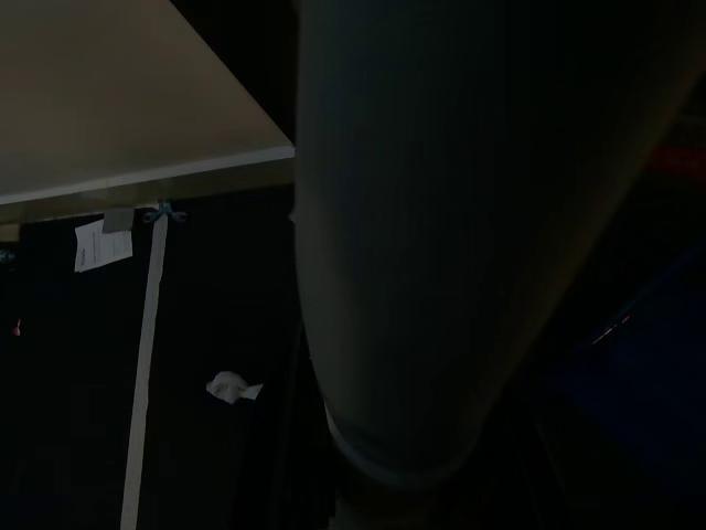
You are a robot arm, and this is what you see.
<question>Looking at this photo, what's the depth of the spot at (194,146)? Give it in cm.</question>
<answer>68.9 cm</answer>
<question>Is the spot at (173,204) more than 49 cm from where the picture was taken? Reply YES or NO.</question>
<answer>YES</answer>
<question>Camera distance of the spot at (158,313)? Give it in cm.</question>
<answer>80.1 cm</answer>
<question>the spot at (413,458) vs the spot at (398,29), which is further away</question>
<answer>the spot at (413,458)</answer>
